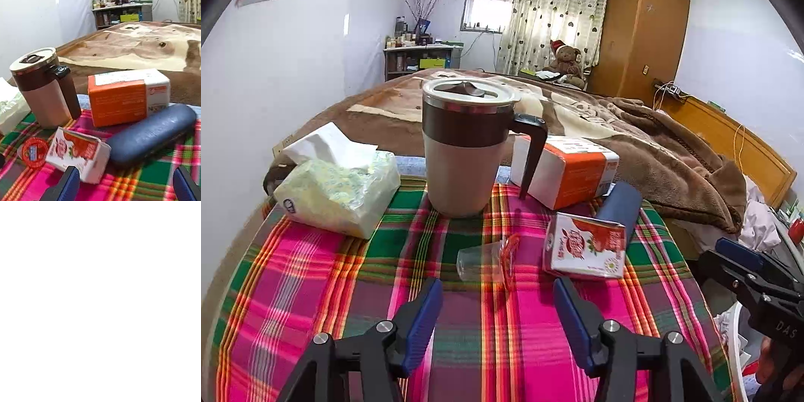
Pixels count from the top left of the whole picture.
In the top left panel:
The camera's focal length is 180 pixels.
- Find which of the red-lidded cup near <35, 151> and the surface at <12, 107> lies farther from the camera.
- The surface at <12, 107> is the farther one.
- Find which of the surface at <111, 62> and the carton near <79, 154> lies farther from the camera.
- The surface at <111, 62> is the farther one.
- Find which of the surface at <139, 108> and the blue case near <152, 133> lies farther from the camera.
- The surface at <139, 108> is the farther one.
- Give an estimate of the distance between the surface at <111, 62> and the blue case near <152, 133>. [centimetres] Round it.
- My estimate is 56 cm.
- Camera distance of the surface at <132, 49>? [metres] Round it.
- The depth is 0.87 m.
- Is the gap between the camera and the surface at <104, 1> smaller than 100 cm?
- no
